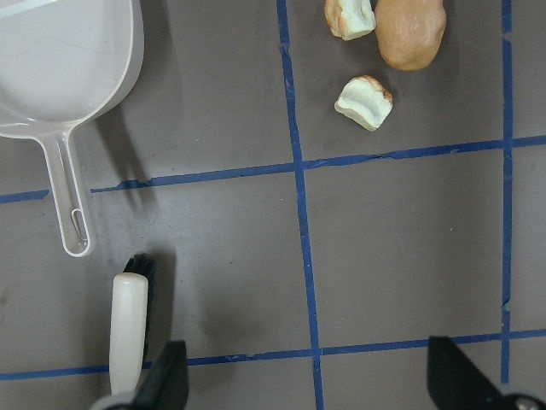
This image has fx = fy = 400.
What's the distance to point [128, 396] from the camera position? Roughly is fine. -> Somewhere near 0.48 m.
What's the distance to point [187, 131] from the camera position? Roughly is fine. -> Somewhere near 0.46 m.
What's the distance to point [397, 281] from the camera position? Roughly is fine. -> Somewhere near 0.48 m.
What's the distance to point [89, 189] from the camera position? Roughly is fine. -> Somewhere near 0.47 m.
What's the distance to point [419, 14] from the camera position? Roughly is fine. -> Somewhere near 0.37 m.
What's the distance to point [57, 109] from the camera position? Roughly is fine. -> Somewhere near 0.46 m.
